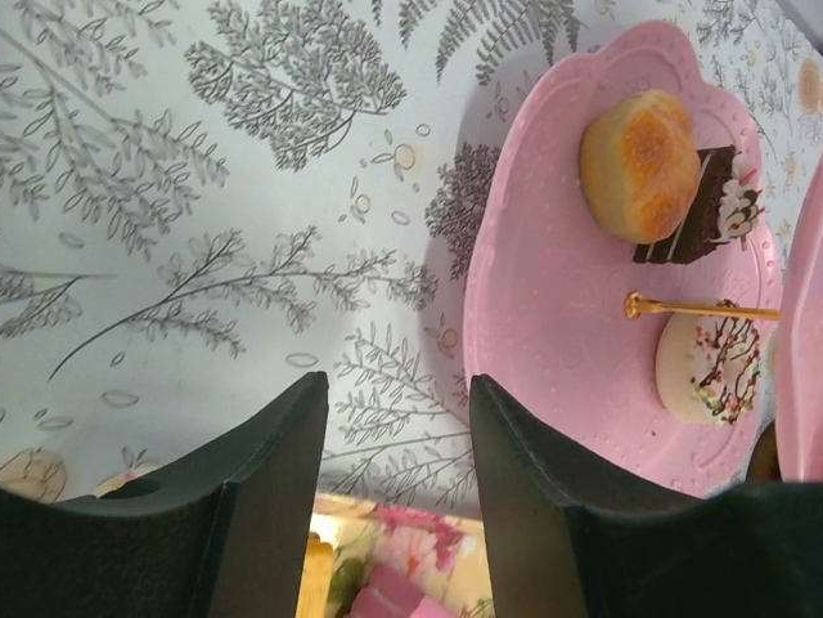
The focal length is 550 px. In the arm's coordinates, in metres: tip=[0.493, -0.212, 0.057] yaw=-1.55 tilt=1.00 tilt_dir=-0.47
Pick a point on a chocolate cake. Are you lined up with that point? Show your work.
Chocolate cake: pixel (724, 211)
Where the gripper would land, going straight down: (317, 365)
Error right in the picture ≈ 0.201 m
Error up in the picture ≈ 0.066 m
Picture right, in the arm's axes = (cos(yaw), sin(yaw)) = (cos(-1.55), sin(-1.55)) = (0.021, -1.000)
Picture up, in the arm's axes = (-sin(yaw), cos(yaw)) = (1.000, 0.021)
Move = error right · picture right + error up · picture up = 0.201 · (0.021, -1.000) + 0.066 · (1.000, 0.021) = (0.070, -0.200) m
Goal = tip + move = (0.493, -0.212) + (0.070, -0.200) = (0.563, -0.412) m
Distance to move = √(0.070² + (-0.200)²) = 0.212 m
Lined up (within 0.02 m)? 0.212 ≥ 0.02, so no
